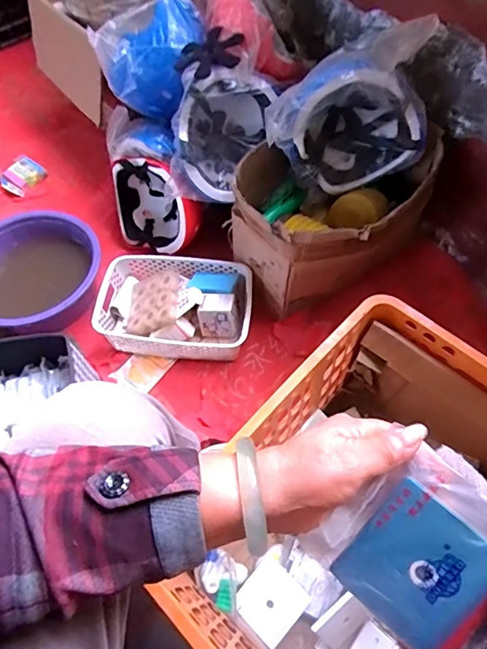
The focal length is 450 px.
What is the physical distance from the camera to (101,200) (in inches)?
44.05

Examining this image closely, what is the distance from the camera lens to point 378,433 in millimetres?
305

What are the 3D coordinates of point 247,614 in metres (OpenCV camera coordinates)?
(0.006, 0.423, 0.662)

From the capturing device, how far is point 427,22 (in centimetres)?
64.6

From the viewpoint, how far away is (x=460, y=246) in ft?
3.095

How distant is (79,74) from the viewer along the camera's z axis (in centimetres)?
113.1

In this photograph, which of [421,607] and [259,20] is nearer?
[421,607]

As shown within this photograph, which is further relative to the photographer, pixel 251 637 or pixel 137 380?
pixel 137 380

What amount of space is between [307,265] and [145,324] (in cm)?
34.4

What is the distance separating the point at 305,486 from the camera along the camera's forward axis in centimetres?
27.8

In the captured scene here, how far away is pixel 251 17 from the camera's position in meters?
0.768

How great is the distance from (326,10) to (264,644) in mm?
1110

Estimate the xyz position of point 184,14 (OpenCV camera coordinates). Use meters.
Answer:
(-0.107, -0.563, 0.825)

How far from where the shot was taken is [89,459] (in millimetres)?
305

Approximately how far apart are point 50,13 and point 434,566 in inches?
51.70

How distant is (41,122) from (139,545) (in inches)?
52.98

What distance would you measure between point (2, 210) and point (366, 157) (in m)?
0.916

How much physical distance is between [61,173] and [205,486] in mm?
1155

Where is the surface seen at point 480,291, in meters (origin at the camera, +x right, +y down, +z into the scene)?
(0.493, -0.069, 0.945)

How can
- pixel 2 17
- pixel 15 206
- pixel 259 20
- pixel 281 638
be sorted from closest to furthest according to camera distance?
pixel 281 638 → pixel 259 20 → pixel 15 206 → pixel 2 17

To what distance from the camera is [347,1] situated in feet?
2.765

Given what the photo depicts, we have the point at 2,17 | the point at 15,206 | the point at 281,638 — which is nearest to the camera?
the point at 281,638

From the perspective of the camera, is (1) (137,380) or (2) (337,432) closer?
(2) (337,432)
